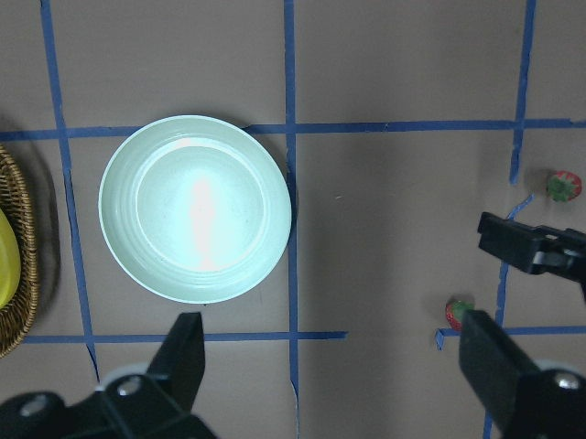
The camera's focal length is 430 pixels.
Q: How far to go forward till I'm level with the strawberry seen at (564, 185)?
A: 0.290 metres.
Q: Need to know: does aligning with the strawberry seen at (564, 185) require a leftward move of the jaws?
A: No.
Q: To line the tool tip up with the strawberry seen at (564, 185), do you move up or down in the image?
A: Up.
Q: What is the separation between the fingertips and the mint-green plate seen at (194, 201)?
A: 0.327 metres.
